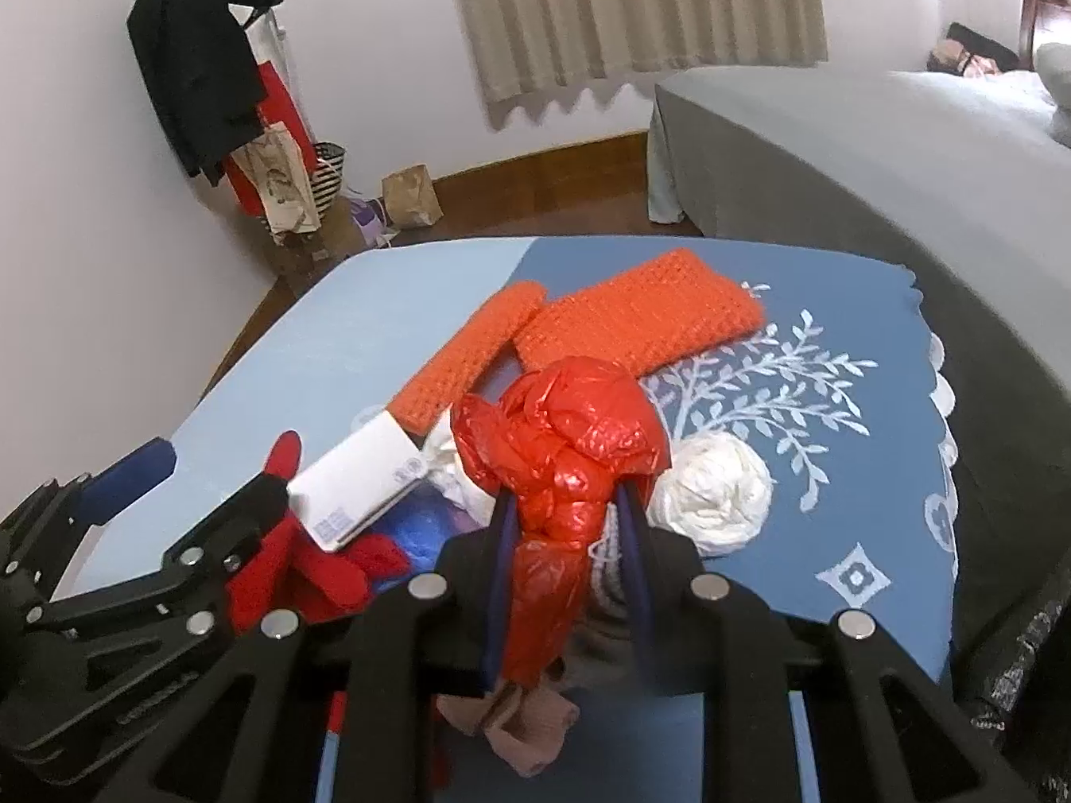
What's the biggest dimension of the orange cloth located at x=665, y=310 (inches)? Answer: 5.7 in
When you look at this picture and think about how far things are from the camera, which would you say is nearer, the orange cloth located at x=665, y=310 or the pale pink cloth located at x=524, y=726? Answer: The pale pink cloth
Roughly how far is the orange cloth located at x=665, y=310 from the pale pink cloth located at x=524, y=726 in the actual scene (inches)? Answer: 9.5 in
